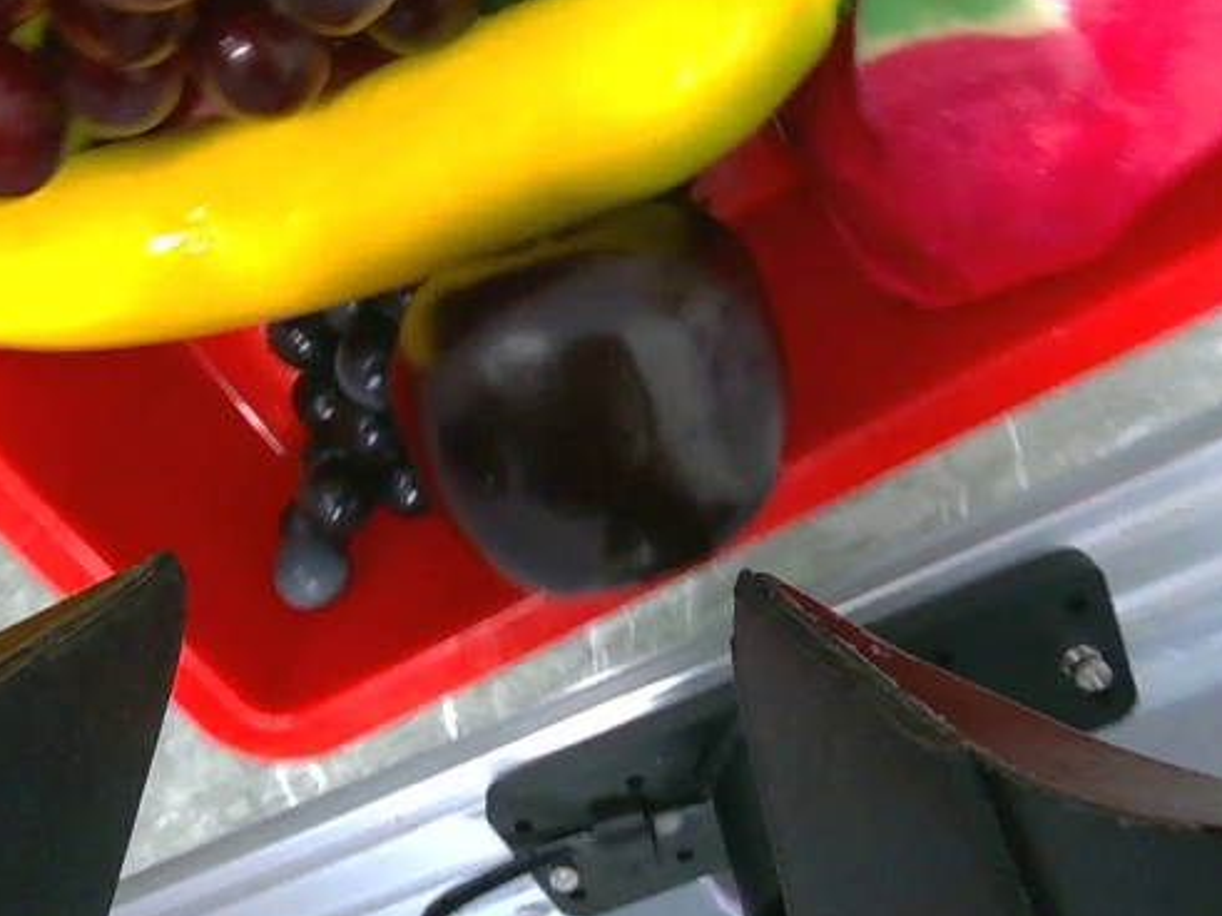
Is the dark round fruit located at 312,566 over 6.8 mm wide? Answer in JSON.
=> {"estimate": true}
If the yellow fruit located at 588,98 stays put, which way does the dark round fruit located at 312,566 go to reach it, right or left? Answer in JSON.
=> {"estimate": "right"}
would the yellow fruit located at 588,98 travel farther from the camera or closer to it on its way to the dark round fruit located at 312,566? Answer in JSON.
=> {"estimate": "farther"}
To put the yellow fruit located at 588,98 at the dark round fruit located at 312,566, which way in the frame must it move? Answer with up or down. Answer in JSON.
=> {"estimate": "down"}
